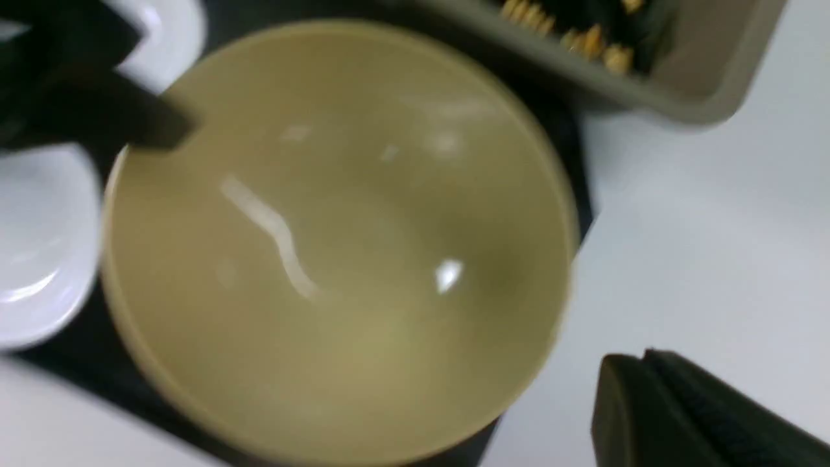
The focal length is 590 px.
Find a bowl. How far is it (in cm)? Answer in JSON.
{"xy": [337, 239], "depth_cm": 36.1}
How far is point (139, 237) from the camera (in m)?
0.293
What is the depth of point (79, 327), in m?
0.347
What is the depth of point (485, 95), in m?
0.306
